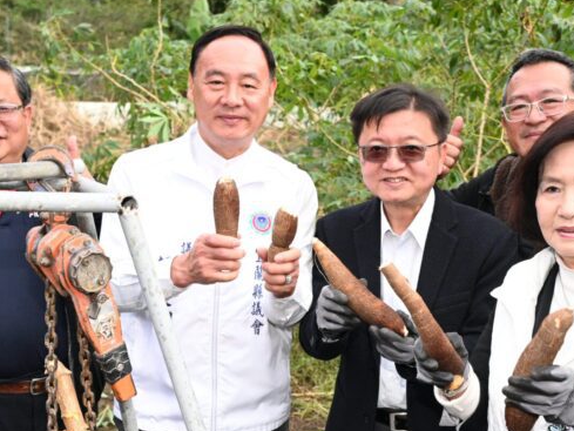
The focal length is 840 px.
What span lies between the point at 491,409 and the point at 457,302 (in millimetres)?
409

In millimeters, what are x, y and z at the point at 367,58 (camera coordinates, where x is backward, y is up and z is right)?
(-5000, 902, 471)

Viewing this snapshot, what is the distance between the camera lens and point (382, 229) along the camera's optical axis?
2.45 meters

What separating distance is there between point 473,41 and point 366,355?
10.4ft

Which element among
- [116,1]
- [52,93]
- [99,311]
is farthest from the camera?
[116,1]

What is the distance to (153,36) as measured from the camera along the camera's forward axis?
6.41m

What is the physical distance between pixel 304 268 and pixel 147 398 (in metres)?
0.61

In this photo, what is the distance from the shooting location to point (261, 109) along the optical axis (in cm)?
261

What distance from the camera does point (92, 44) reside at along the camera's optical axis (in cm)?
681

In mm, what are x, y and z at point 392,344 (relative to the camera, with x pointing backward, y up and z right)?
(-2053, -320, 261)

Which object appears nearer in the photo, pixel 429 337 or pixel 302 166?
pixel 429 337

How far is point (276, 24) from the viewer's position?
22.4 feet

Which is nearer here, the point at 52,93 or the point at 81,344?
the point at 81,344

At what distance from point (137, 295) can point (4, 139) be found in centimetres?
68

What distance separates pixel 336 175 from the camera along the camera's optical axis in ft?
18.7

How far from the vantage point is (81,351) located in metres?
1.84

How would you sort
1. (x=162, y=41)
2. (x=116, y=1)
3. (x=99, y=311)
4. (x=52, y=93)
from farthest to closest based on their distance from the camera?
(x=116, y=1)
(x=52, y=93)
(x=162, y=41)
(x=99, y=311)

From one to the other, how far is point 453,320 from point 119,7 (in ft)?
66.0

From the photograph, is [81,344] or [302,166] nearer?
[81,344]

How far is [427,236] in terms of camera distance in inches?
94.0

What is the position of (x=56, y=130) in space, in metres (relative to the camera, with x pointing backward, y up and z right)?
(-8.99, 0.87, -2.42)

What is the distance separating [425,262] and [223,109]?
0.75 metres

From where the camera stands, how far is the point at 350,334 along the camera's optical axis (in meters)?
2.44
